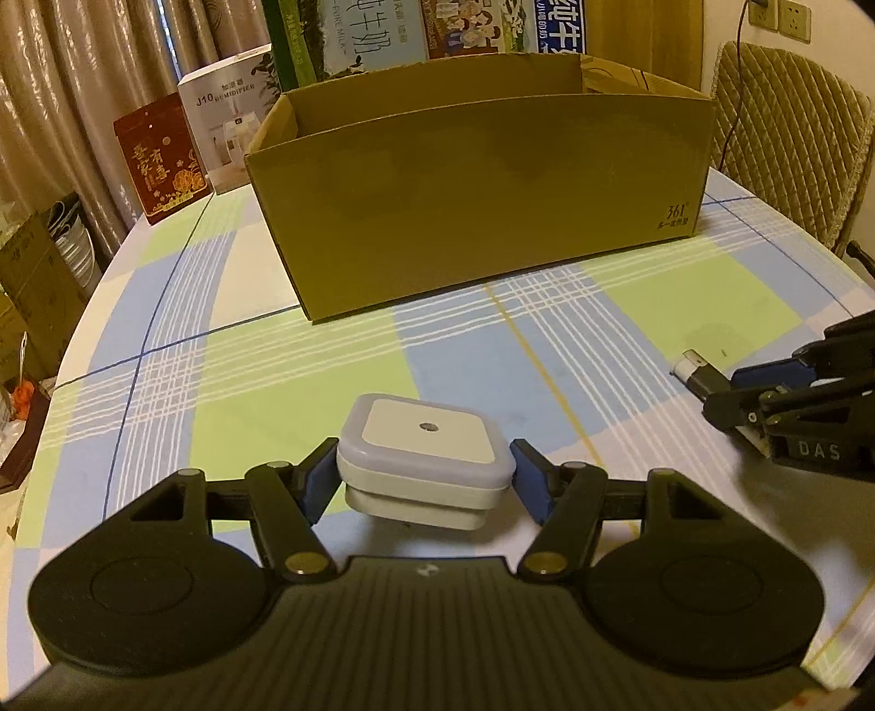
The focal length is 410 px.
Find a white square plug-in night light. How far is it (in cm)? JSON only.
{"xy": [424, 454], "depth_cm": 12.2}
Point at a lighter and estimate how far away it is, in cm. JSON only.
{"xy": [698, 372], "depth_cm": 19.2}
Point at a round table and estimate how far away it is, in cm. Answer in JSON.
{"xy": [307, 372], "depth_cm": 24.9}
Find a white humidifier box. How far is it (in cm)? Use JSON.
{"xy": [229, 120], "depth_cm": 43.5}
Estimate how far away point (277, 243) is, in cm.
23.1
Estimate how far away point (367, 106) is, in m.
0.358
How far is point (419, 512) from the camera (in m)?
0.127
